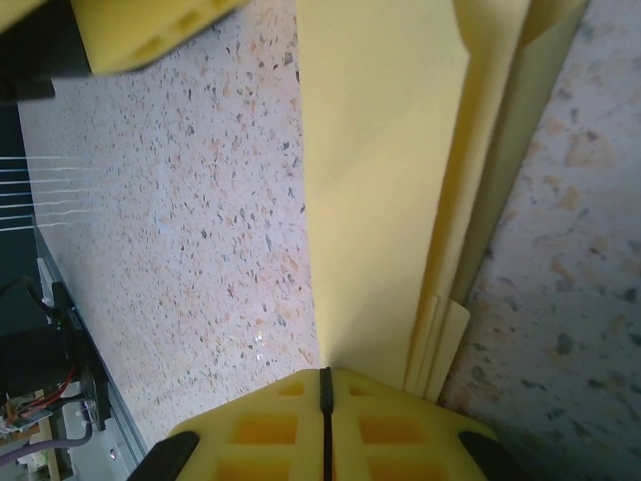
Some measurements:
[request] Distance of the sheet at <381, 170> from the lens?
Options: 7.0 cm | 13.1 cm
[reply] 7.0 cm
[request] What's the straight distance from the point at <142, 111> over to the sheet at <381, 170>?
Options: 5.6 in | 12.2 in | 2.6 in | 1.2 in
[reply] 5.6 in
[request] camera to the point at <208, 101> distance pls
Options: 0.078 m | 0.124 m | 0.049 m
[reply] 0.124 m
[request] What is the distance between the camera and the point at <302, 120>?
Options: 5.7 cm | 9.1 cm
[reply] 9.1 cm
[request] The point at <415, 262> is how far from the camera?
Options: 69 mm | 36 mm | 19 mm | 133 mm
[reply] 69 mm
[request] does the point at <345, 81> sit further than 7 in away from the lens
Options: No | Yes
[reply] No
